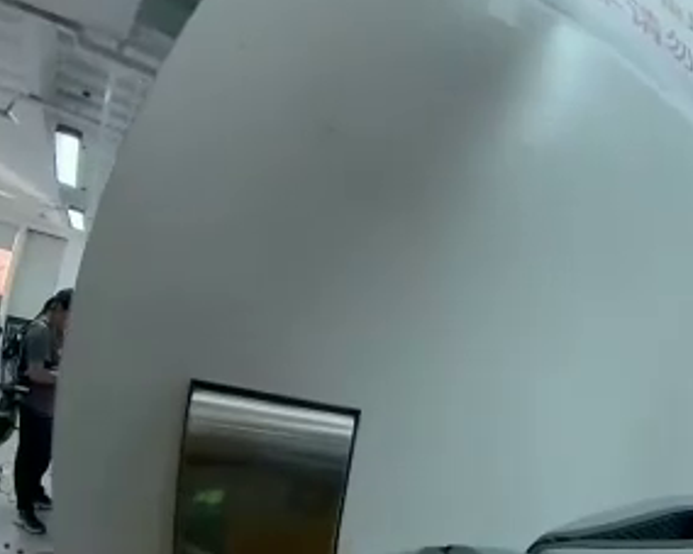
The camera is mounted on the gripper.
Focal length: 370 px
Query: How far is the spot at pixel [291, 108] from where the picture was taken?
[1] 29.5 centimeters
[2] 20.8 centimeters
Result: 2
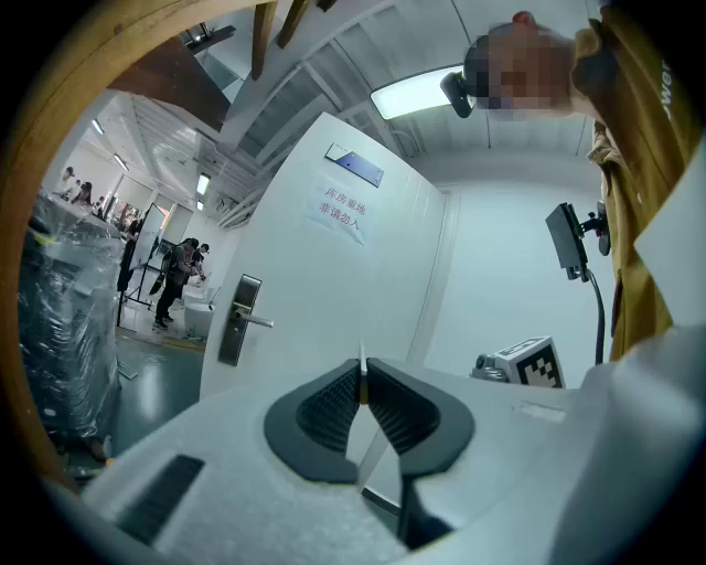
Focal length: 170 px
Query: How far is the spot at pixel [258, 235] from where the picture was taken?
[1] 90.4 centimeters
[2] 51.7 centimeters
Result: 2
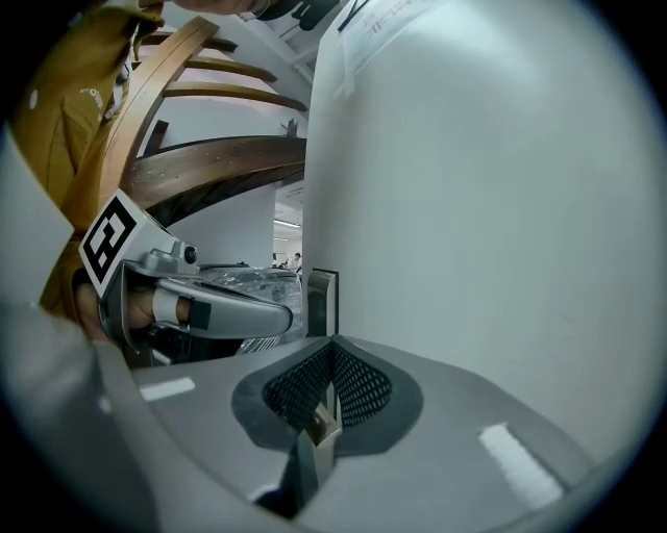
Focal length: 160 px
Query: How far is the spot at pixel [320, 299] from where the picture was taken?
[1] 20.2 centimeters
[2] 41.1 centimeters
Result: 1
